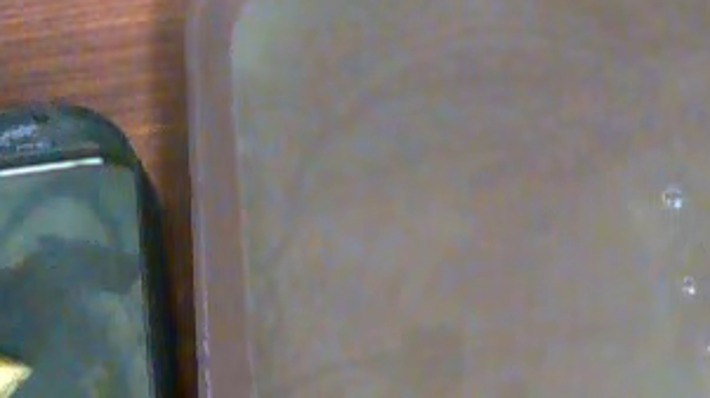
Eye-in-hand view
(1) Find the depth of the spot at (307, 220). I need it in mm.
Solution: 272 mm.
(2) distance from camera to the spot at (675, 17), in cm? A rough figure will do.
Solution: 28 cm.
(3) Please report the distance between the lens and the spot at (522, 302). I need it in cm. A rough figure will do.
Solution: 26 cm.
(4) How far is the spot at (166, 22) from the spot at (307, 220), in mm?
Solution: 91 mm.
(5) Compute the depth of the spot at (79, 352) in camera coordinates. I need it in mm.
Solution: 267 mm.
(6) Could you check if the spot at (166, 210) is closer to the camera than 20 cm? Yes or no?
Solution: No.
